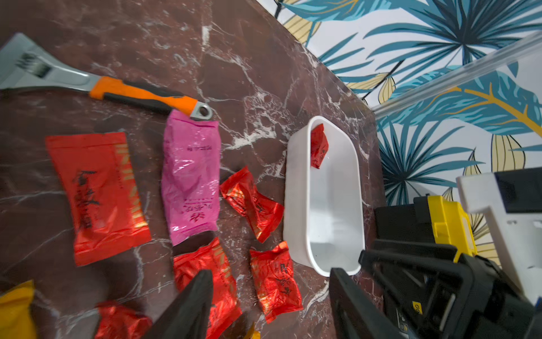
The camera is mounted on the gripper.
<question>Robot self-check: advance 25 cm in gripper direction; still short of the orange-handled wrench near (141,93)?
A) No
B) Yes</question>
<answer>A</answer>
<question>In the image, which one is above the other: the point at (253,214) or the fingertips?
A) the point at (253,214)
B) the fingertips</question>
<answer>A</answer>
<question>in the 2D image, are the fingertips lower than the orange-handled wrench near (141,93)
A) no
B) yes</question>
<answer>B</answer>
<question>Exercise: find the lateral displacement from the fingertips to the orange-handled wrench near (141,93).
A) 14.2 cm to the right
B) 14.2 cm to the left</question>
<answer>B</answer>
